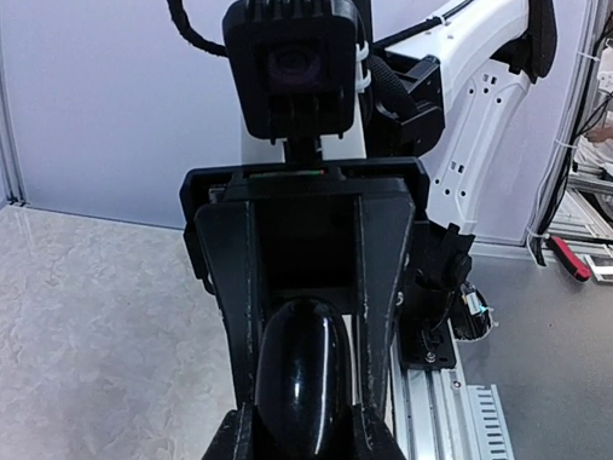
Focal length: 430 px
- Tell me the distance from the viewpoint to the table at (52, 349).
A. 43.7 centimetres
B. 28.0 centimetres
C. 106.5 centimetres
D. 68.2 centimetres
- A
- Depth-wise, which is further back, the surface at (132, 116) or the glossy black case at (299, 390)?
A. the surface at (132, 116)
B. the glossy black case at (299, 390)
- A
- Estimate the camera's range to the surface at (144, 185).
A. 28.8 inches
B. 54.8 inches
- A
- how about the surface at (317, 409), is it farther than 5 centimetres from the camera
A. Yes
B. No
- A
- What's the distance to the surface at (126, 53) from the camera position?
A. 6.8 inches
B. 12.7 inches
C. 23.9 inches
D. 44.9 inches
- C
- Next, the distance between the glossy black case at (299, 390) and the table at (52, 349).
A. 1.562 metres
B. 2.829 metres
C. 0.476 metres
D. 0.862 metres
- C
